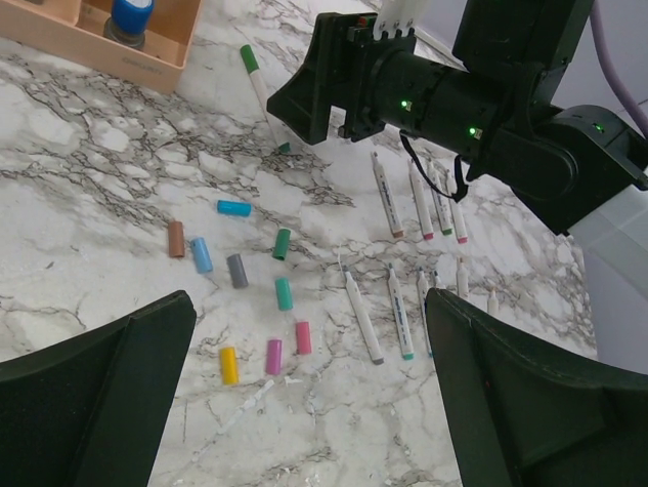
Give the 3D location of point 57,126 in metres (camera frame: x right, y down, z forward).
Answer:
(-0.213, -0.093, 0.322)

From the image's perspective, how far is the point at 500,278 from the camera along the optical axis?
60.0cm

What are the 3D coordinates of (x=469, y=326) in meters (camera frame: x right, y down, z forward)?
(0.039, 0.022, 0.106)

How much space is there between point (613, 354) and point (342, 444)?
1.963ft

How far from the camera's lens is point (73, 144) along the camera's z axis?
12.78 inches

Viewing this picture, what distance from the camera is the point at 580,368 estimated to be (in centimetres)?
7.4

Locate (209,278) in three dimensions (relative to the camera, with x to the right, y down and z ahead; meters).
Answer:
(-0.102, 0.031, 0.358)

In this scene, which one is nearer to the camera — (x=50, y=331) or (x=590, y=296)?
(x=50, y=331)

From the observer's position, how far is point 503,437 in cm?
8.7

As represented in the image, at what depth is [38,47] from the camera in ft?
1.069

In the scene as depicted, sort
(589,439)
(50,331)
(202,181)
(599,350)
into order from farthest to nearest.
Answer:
(599,350) → (202,181) → (50,331) → (589,439)

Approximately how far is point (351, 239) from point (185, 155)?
7.75 inches

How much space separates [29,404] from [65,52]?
14.17 inches

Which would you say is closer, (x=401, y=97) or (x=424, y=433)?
(x=401, y=97)

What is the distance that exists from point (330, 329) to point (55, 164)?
282 mm

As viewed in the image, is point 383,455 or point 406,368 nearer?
point 383,455

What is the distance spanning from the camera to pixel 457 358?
0.378 feet

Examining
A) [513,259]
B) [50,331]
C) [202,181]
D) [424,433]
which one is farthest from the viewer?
[513,259]

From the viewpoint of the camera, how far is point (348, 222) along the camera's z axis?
18.22 inches

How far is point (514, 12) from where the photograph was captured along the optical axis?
9.35 inches

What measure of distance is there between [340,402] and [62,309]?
25.9 centimetres

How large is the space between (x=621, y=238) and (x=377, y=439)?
297 millimetres

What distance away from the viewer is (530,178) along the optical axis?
25.0 centimetres
